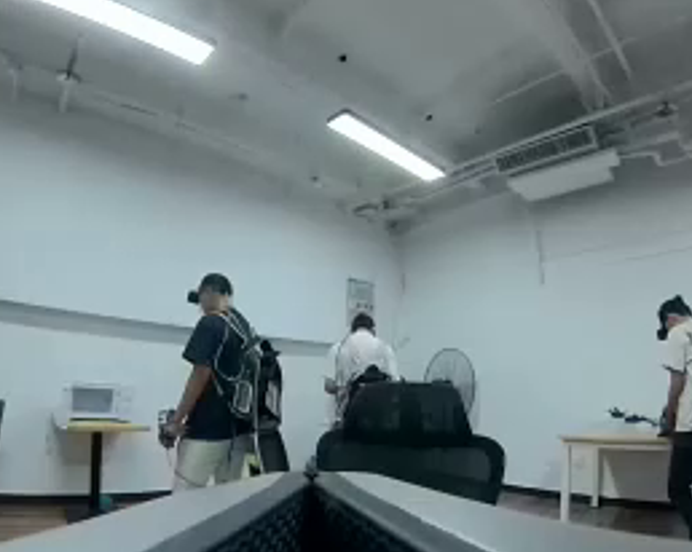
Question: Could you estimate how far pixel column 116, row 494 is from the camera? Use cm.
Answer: 263.8 cm

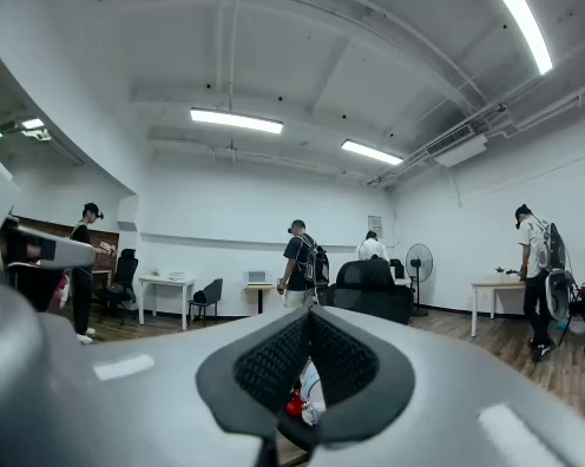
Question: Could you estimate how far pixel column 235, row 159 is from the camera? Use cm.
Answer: 335.3 cm

